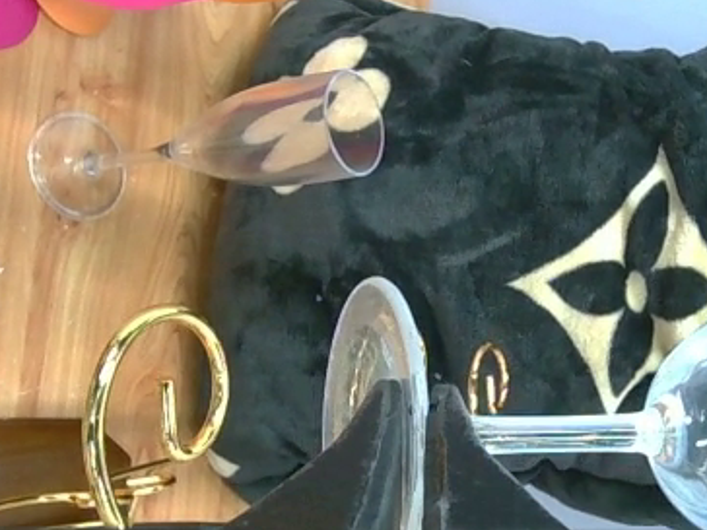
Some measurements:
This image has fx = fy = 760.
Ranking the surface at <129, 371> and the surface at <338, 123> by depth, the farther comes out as the surface at <129, 371>.
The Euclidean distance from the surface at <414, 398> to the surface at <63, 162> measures 41.8 cm.
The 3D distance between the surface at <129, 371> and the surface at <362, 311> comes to 39.3 cm.
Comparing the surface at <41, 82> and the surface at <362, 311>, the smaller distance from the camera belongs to the surface at <362, 311>.
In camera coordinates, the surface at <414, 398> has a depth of 13.6 cm.
